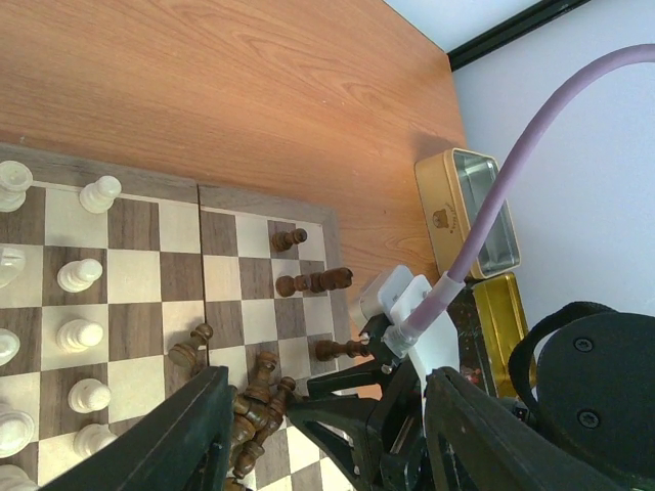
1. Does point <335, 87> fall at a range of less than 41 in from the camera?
yes
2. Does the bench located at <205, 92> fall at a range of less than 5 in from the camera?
no
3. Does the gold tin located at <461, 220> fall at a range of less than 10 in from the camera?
no
